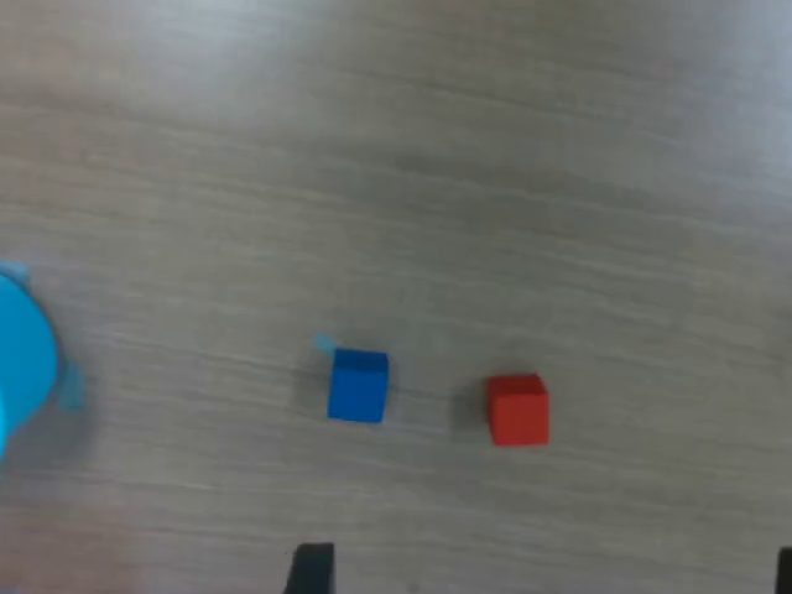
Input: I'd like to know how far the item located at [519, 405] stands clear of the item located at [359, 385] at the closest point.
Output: About 4.8 cm
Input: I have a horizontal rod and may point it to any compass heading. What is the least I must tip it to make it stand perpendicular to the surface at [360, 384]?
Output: About 84 degrees
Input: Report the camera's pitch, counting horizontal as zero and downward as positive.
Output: About 75 degrees
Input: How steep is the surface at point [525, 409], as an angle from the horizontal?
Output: About 1 degree
